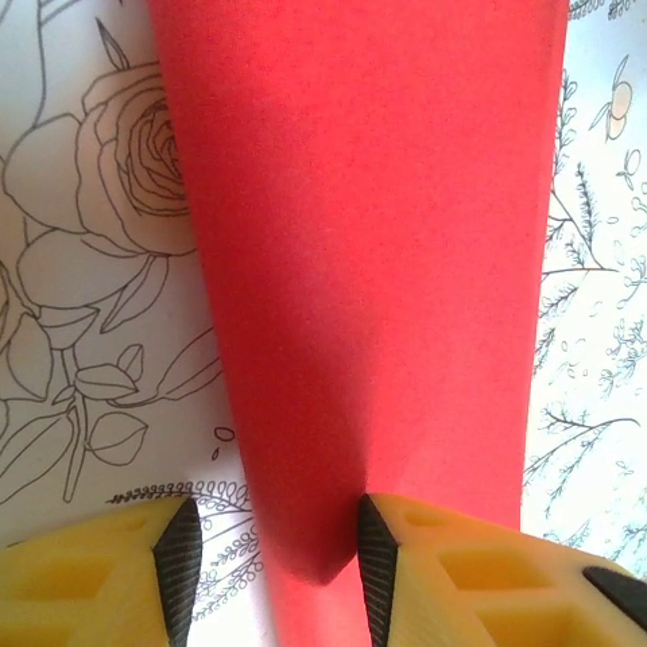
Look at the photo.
The sheet at x=370, y=243 sits 5.1 cm from the gripper's fingertips.
